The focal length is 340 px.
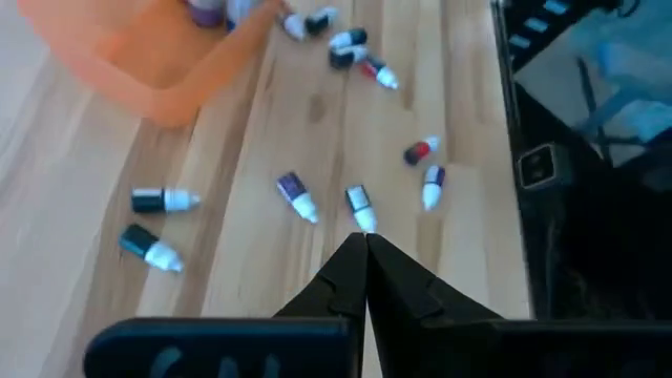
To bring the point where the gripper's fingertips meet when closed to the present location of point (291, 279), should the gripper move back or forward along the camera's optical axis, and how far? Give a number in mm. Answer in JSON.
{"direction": "forward", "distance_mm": 190}

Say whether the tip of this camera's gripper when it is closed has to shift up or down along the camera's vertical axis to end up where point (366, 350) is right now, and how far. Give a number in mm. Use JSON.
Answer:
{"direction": "down", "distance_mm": 118}

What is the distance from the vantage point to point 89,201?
27.4 cm

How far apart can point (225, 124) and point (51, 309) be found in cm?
20.4

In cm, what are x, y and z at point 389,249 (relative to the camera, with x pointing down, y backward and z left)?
(1.5, -9.2, -1.4)

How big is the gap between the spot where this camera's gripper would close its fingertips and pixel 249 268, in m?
0.208

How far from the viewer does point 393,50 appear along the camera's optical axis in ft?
1.498

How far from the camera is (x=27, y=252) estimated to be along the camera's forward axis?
0.247 metres

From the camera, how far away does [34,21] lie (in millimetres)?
250

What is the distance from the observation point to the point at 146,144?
0.308 m

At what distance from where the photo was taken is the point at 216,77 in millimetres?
335

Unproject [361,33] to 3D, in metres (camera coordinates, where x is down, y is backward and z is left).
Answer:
(-0.188, -0.400, -0.028)

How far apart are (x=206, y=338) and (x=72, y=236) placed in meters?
0.297

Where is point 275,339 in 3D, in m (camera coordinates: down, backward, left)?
(0.015, -0.034, 0.006)

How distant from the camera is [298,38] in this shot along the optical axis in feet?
1.336

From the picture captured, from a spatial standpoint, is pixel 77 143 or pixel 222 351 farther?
pixel 77 143

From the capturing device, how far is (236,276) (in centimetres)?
28.7

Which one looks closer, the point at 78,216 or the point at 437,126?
the point at 78,216

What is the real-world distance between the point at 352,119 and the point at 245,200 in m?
0.160

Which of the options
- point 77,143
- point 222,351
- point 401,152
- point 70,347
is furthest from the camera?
point 401,152

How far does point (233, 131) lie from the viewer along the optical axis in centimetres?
34.2

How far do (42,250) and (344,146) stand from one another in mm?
278

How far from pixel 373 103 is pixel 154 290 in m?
0.303

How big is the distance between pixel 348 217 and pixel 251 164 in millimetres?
109

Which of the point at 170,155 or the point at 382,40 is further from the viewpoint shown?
the point at 382,40

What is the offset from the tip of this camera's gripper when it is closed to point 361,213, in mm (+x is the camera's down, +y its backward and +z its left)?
(1, -206, -12)

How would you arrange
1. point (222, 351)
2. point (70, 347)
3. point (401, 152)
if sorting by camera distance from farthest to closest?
point (401, 152)
point (70, 347)
point (222, 351)
